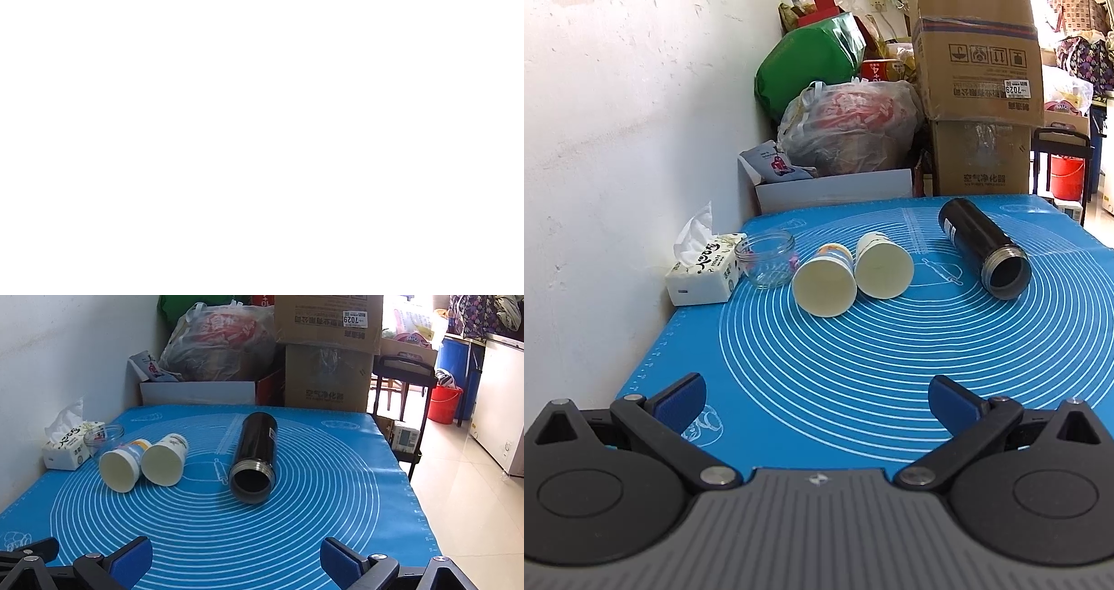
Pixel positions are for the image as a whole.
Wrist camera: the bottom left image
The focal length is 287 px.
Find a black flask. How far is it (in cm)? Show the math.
Location: (255, 454)
Edge pixels: (234, 457), (274, 458)
Span in the image = √((274 − 234)² + (458 − 457)²) = 40 px
Physical span ≈ 5.5 cm
Distance from the camera = focal length × physical span / span in the image = 287 × 5.5 / 40 = 39.5 cm
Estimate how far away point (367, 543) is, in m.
0.307
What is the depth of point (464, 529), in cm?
90.3
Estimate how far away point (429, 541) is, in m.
0.299
